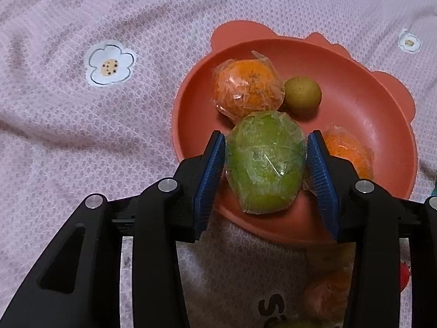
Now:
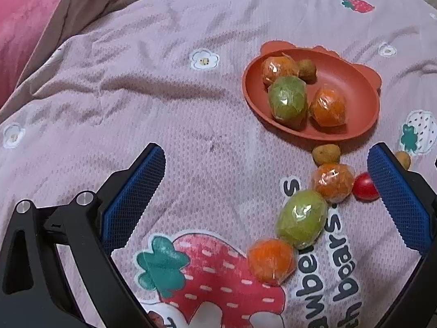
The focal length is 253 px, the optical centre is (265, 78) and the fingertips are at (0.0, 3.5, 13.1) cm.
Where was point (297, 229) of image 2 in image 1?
out of view
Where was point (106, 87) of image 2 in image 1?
out of view
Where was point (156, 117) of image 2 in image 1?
[38, 182]
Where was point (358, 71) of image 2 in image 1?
[383, 88]
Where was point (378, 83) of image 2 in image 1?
[412, 110]
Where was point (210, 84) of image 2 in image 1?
[110, 129]
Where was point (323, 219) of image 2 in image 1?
out of view
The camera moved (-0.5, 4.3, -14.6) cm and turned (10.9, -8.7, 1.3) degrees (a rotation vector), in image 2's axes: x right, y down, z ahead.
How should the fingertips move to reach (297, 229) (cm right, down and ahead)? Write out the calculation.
Same point in image 1: out of view, so can't triangulate
Depth: about 16.8 cm
Right of the camera: about 2.5 cm
Down from the camera: about 11.6 cm
Offset = (right, down, depth) - fingertips = (2.5, 11.6, 16.8) - (0.0, 3.5, 13.1) = (2.5, 8.1, 3.7) cm
If I closed now, would that point be between the fingertips? no
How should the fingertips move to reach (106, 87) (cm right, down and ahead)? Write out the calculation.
Same point in image 1: out of view, so can't triangulate
Depth: about 24.8 cm
Right of the camera: about -18.1 cm
Down from the camera: about 0.9 cm
Offset = (right, down, depth) - fingertips = (-18.1, 0.9, 24.8) - (0.0, 3.5, 13.1) = (-18.1, -2.6, 11.7) cm
If I closed now, would that point be between the fingertips? no
